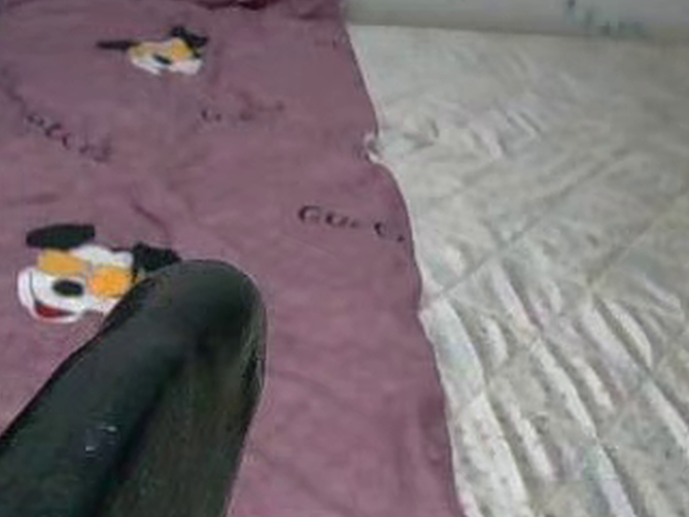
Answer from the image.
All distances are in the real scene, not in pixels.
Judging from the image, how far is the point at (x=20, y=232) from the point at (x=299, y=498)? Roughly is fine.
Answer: 38 cm
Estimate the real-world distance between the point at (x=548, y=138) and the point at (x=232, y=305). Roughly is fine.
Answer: 101 cm
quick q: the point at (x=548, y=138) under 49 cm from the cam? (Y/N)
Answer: N
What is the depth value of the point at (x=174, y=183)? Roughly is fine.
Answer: 84 cm
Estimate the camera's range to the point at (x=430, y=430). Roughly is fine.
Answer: 58 cm
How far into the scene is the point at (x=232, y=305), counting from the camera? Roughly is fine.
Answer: 9 cm
